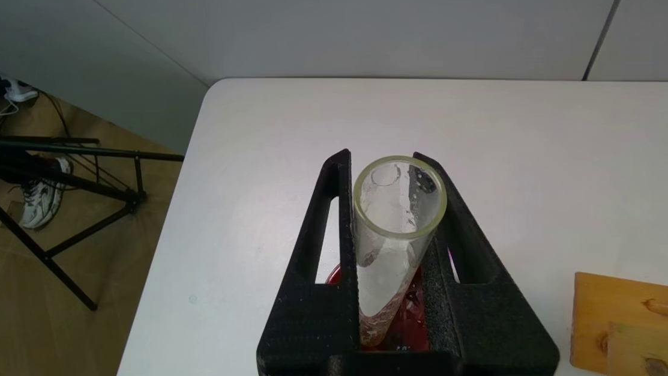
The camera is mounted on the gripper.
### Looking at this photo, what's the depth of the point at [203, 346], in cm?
37.4 cm

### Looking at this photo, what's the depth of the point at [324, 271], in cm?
35.0 cm

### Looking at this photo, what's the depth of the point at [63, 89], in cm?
65.9 cm

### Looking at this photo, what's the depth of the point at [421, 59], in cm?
33.7 cm

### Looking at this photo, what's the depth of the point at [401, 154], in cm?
36.2 cm

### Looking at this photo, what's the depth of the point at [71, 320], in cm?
150.4 cm

